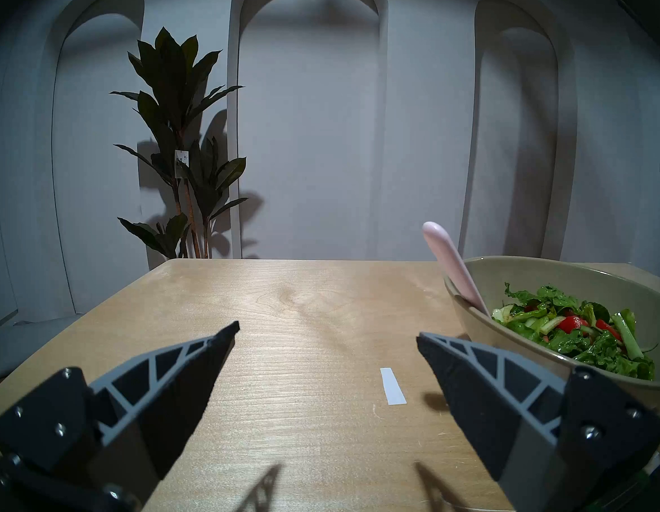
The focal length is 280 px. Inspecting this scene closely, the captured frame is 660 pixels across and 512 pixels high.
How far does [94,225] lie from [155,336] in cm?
203.5

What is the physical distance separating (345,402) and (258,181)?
1698mm

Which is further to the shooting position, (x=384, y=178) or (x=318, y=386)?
(x=384, y=178)

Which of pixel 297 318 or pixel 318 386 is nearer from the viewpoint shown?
pixel 318 386

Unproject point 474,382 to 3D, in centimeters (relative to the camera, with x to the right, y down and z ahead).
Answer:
(4.4, 3.8, 7.6)

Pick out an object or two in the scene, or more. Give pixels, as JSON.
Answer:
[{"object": "bowl", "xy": [480, 335]}]

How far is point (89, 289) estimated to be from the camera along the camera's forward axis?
1.799 meters

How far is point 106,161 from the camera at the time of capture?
1.572m

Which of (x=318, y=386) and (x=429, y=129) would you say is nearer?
(x=318, y=386)

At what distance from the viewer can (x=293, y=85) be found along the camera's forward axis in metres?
1.578

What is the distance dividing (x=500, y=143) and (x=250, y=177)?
5.713ft

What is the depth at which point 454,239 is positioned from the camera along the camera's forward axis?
1.750 m

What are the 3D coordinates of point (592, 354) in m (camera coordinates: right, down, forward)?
(0.169, 0.063, 0.141)

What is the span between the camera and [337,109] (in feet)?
5.325

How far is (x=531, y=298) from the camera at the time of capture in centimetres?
24.5

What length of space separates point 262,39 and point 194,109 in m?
0.671

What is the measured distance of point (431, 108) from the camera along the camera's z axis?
4.978 ft

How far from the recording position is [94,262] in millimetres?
1754
